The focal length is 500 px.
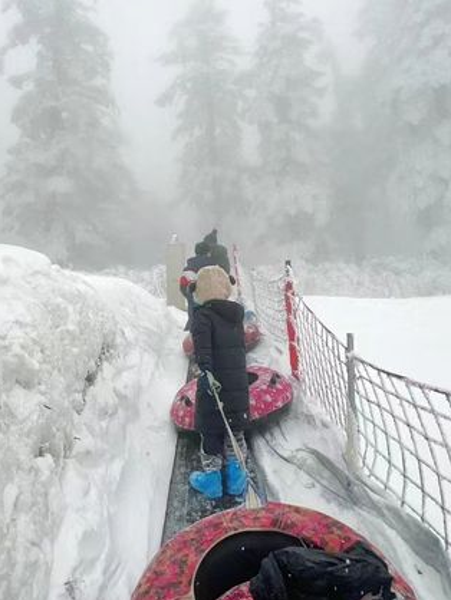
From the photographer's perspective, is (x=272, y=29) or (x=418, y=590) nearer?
(x=418, y=590)

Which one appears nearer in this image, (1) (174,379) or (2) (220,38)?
(1) (174,379)

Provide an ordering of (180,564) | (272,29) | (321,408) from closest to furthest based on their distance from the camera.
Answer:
1. (180,564)
2. (321,408)
3. (272,29)

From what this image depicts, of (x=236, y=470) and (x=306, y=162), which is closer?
(x=236, y=470)

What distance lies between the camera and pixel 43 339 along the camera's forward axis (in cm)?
413

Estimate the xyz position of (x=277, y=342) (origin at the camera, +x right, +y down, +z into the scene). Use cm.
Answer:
(83, 59, 890)

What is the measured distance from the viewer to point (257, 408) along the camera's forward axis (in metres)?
5.62

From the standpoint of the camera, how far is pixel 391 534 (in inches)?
150

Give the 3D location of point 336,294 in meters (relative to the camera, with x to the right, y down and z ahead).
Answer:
(3.31, -0.38, 15.95)

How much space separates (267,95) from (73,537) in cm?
1924

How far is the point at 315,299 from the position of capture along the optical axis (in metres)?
12.8

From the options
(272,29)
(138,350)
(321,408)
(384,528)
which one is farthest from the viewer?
(272,29)

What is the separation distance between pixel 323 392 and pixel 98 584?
305cm

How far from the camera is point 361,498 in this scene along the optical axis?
4214 millimetres

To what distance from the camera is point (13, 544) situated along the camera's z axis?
2.98 meters

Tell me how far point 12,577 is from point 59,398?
1440 mm

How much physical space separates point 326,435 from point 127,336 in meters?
2.81

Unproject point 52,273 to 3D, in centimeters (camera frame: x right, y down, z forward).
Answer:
(-181, -32, 504)

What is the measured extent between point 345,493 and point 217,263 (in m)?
5.39

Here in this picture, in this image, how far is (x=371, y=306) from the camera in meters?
11.4

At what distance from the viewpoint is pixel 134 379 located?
612 cm

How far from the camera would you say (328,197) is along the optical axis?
2024 cm

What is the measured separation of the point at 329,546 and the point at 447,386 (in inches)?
155
